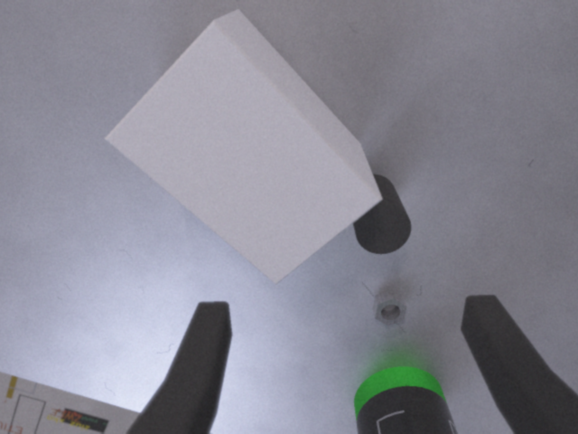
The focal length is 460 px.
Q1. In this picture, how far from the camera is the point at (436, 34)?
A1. About 192 millimeters.

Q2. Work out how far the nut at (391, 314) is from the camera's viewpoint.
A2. About 253 millimeters.

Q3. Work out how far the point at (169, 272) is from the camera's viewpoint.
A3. About 247 millimeters.

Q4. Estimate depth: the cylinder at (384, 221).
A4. About 194 millimeters.

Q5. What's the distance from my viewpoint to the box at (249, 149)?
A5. About 150 millimeters.

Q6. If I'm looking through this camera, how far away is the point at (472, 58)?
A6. About 196 millimeters.

